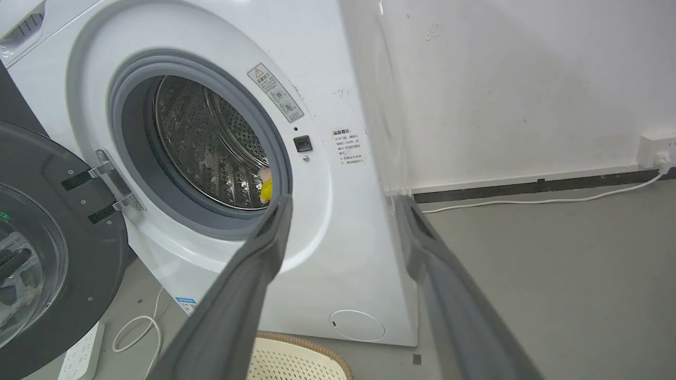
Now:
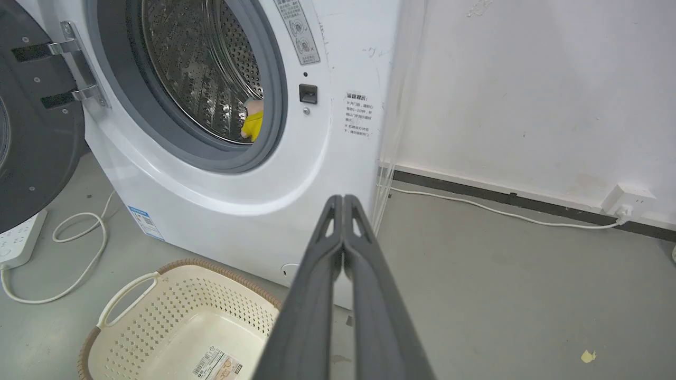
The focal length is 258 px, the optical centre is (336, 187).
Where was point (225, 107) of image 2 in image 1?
[243, 184]
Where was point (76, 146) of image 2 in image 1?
[122, 250]
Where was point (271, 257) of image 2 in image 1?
[315, 309]
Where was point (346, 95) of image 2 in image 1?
[333, 133]
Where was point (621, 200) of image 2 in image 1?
[654, 149]
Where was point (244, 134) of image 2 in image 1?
[263, 200]
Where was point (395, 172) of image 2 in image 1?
[414, 195]
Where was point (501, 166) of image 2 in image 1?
[516, 157]
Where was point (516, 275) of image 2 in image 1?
[577, 260]
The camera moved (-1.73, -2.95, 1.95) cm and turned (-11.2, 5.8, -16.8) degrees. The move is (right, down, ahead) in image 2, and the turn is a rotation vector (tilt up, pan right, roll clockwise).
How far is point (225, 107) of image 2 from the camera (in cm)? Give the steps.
In image 1: (243, 184)
Lens distortion: small
Without the rotation = (243, 184) rotated by (11.2, -5.8, 16.8) degrees = (222, 99)
Disparity in y = 99 - 107 = -8 px, too small to triangulate
Depth by eye ~ 59.1 cm
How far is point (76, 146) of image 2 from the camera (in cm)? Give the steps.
In image 1: (122, 250)
Lens distortion: too large to triangulate
Depth by eye ~ 44.8 cm
